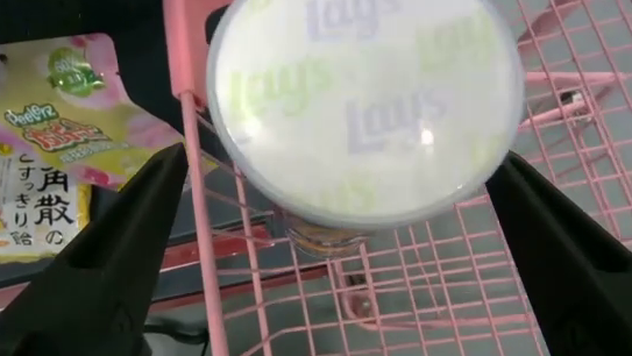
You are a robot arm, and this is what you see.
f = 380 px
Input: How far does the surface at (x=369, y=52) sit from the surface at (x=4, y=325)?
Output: Best guess: 3.3 inches.
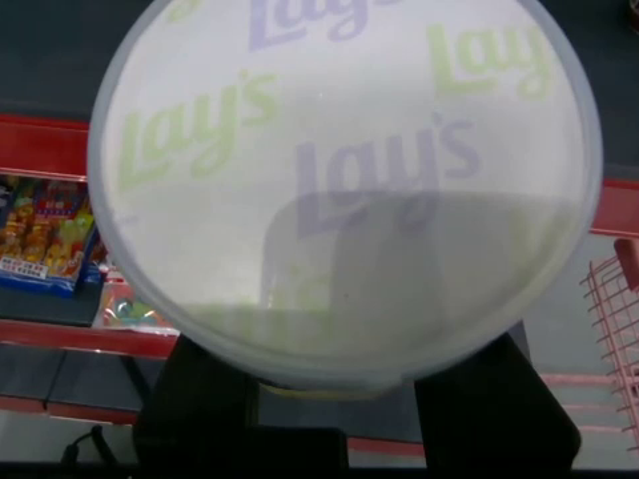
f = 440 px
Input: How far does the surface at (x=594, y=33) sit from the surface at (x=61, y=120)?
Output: Best guess: 16.6 inches.
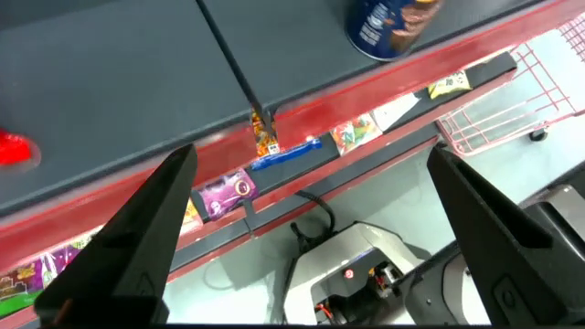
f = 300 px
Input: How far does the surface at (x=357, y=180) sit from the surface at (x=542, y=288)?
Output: Best guess: 44.5 inches.
